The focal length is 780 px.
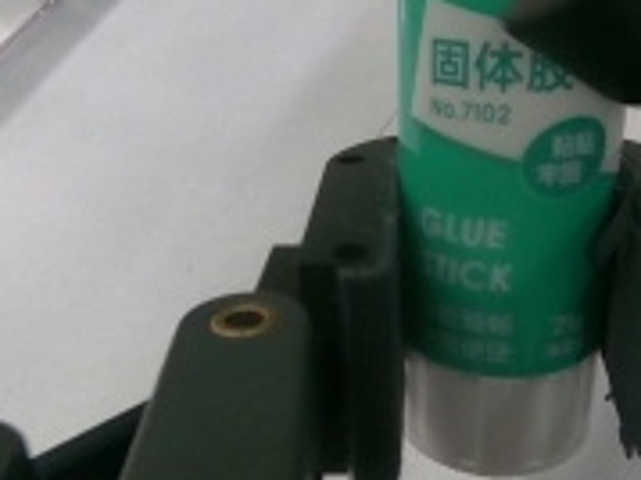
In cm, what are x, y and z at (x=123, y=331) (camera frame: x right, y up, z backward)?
(-4.6, -2.2, -19.6)

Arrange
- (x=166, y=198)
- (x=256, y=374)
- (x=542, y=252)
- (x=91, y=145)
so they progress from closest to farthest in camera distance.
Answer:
(x=256, y=374), (x=542, y=252), (x=166, y=198), (x=91, y=145)

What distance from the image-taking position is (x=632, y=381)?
91 mm

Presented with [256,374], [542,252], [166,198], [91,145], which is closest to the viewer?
[256,374]

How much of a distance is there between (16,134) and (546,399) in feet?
0.64

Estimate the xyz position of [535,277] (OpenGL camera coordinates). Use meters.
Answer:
(0.027, -0.005, -0.094)

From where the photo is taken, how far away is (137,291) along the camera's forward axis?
0.20m

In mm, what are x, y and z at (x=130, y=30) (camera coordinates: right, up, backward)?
(-58, 66, -261)

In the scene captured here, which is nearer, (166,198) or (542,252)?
(542,252)

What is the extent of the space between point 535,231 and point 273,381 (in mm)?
39

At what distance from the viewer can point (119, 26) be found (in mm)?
263

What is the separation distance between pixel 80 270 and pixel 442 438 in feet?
0.43

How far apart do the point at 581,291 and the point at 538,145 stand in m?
0.02

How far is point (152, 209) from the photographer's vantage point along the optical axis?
0.704ft

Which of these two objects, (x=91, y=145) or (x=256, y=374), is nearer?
(x=256, y=374)

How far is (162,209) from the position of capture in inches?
8.40

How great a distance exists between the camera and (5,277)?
21.7 cm

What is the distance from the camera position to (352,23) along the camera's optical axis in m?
0.23

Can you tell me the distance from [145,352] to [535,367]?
115 mm

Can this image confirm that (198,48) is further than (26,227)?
Yes

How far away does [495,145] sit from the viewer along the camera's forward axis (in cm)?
8.9

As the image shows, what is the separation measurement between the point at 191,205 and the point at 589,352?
5.21 inches

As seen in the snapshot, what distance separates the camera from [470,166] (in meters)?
0.09
